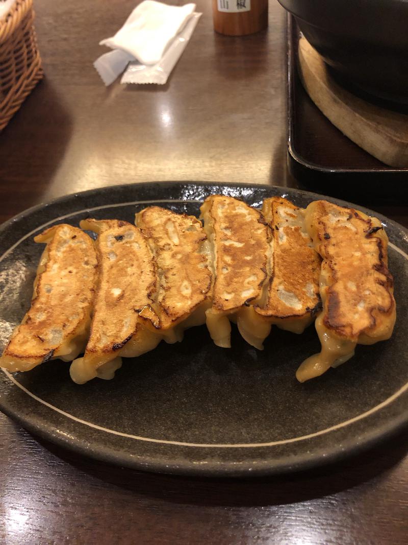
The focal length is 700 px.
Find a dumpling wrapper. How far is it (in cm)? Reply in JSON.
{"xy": [348, 284], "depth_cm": 33.4}
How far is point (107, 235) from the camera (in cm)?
38.1
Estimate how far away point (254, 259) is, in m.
0.36
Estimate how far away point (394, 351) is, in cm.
33.7
